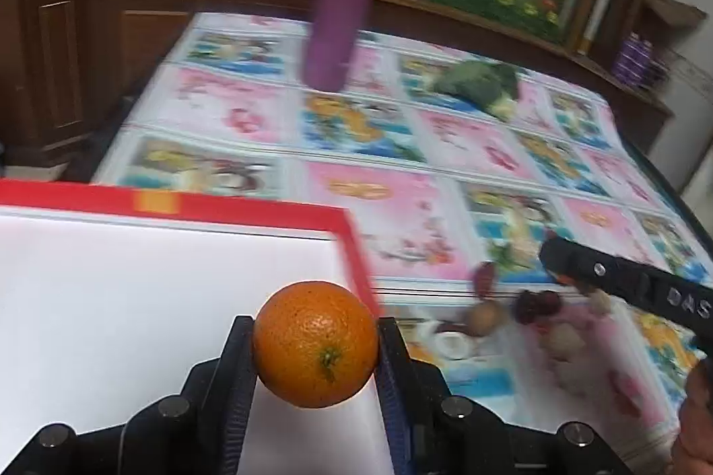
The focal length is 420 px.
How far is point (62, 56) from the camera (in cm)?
117.0
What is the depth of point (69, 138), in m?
1.372
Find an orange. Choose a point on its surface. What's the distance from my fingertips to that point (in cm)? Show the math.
Where the fingertips would meet: at (314, 329), depth ≈ 13.1 cm
Orange: at (314, 334), depth ≈ 9.9 cm
Forward = object depth - fingertip depth = 9.9 - 13.1 = -3.2 cm
Right of the fingertips ≈ 0.0 cm
Down from the fingertips ≈ -0.7 cm
Straight-line distance = √(forward² + right² + down²) = √((-3.2)² + 0.0² + (-0.7)²) = 3.3 cm
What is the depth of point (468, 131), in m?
0.483
